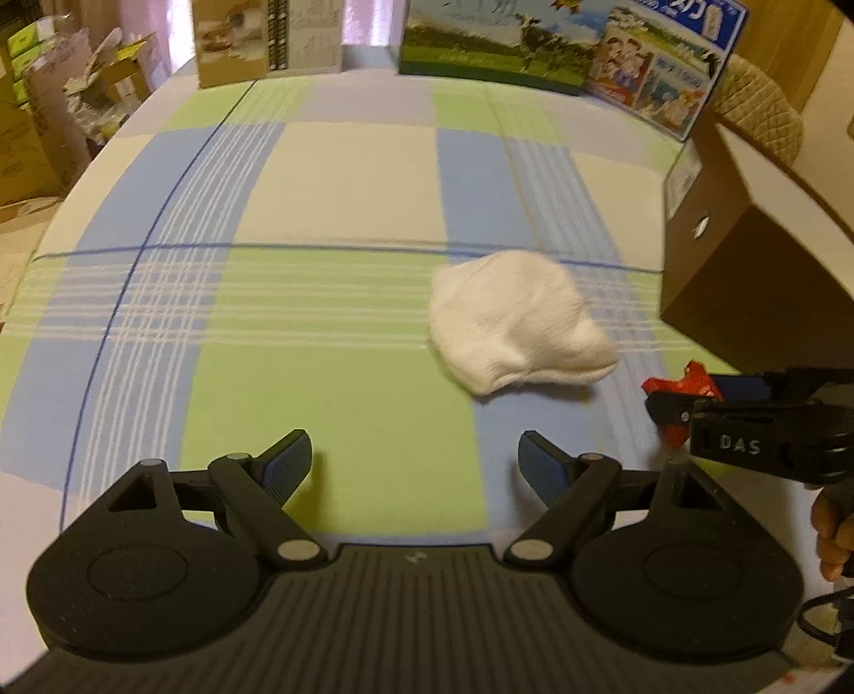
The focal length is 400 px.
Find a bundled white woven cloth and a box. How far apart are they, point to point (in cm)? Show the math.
Bundled white woven cloth: at (508, 314), depth ≈ 19.4 cm
Box: at (757, 285), depth ≈ 19.0 cm
Offset across the image ≈ 18.1 cm
Depth offset = 19.4 − 19.0 = 0.4 cm
Straight-line distance = √(offset across the image² + depth offset²) = √(18.1² + 0.4²) = 18.1 cm
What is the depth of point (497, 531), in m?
0.168
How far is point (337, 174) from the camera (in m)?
0.293
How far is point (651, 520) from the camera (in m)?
0.062
